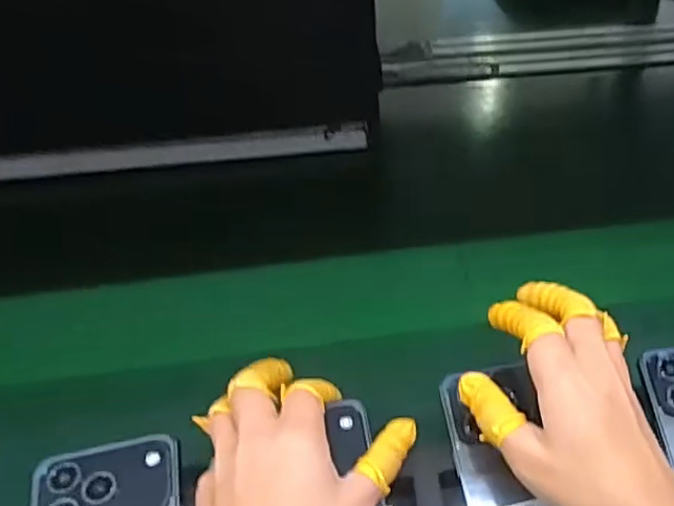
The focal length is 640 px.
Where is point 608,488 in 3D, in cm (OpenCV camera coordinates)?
(13.1, 11.4, 27.7)

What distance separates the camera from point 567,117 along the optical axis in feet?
4.230

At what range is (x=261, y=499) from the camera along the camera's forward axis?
0.318 m

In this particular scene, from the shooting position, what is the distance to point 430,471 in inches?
14.36

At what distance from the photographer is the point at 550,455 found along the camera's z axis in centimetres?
29.3

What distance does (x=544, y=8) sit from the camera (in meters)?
1.148

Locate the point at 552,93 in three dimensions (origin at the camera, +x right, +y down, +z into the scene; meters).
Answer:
(0.471, -0.339, 1.328)

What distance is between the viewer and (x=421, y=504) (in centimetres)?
35.1

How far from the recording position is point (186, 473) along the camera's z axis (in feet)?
1.254

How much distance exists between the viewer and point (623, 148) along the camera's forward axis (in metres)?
1.206

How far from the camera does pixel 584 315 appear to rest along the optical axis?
1.078 ft

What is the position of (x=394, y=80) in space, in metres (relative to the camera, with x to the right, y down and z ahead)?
(0.077, -0.199, 0.768)
